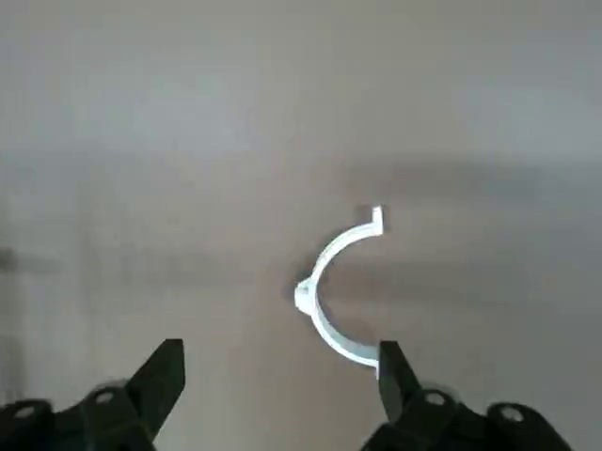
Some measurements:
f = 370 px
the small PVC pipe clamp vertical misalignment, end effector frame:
down by 8.0cm
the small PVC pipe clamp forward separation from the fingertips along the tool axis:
15.9cm
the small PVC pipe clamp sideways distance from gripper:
right by 6.0cm
